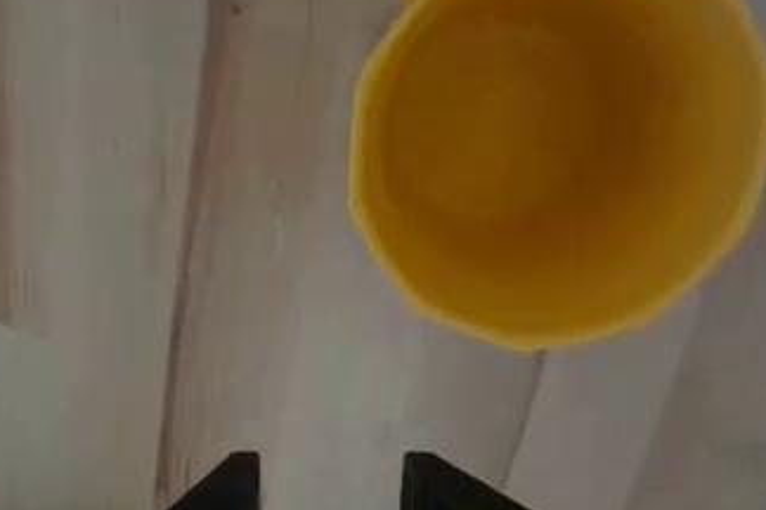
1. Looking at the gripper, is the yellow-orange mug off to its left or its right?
right
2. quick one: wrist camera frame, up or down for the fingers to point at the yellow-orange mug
up
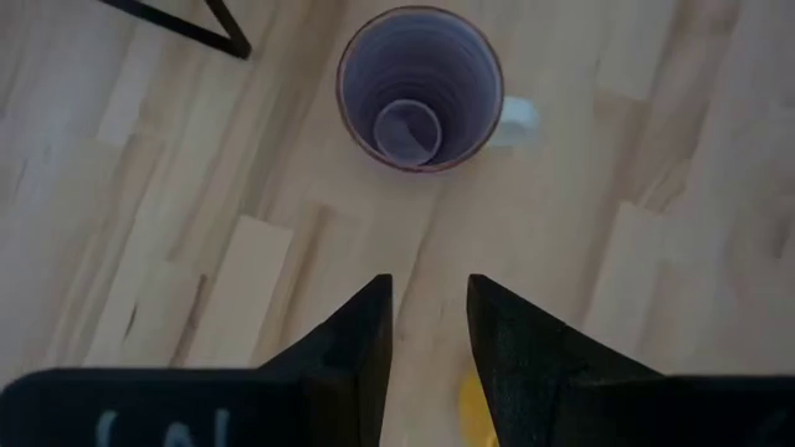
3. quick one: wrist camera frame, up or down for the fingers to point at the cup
up
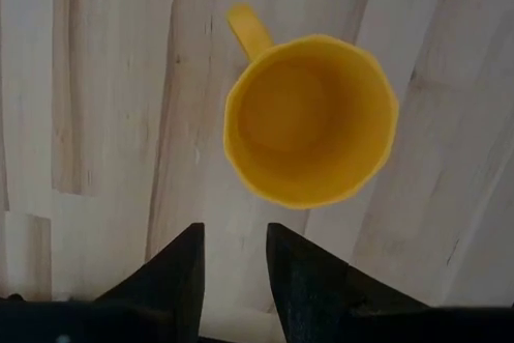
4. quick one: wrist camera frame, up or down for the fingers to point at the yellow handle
up
